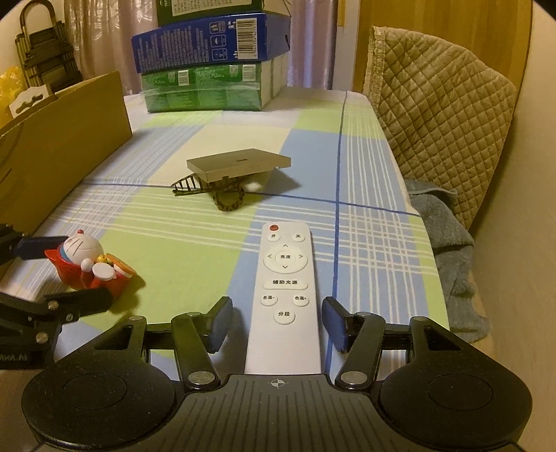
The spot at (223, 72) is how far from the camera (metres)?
0.382
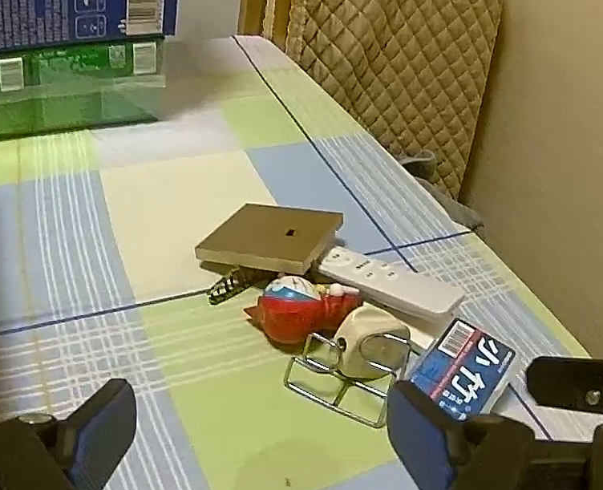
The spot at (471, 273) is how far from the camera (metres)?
0.500
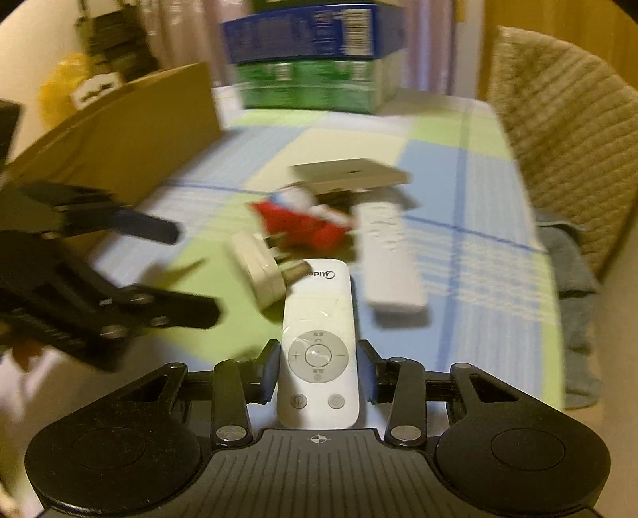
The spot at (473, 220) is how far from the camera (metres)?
0.243
